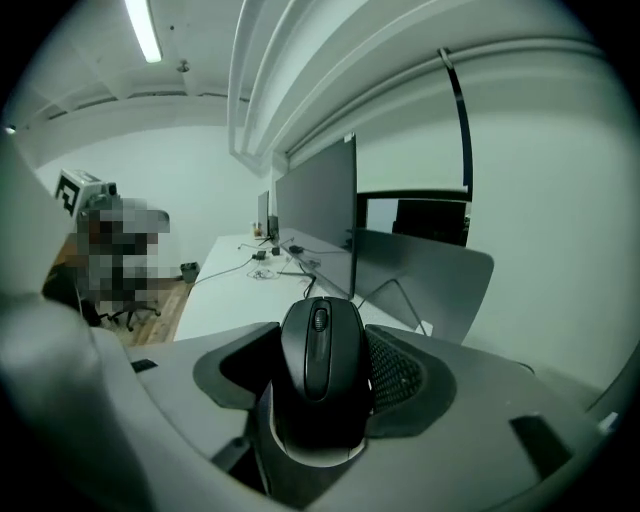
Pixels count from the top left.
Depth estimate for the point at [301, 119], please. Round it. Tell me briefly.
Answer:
It's about 0.95 m away.
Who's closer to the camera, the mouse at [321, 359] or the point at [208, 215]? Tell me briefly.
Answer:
The mouse at [321, 359] is closer.
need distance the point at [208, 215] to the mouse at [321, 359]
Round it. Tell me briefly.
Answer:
approx 2.73 m
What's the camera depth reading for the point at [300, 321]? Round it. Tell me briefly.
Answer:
About 0.09 m.
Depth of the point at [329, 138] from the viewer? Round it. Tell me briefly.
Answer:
The depth is 0.98 m.
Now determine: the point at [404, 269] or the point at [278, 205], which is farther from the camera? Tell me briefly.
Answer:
I'd go with the point at [278, 205].
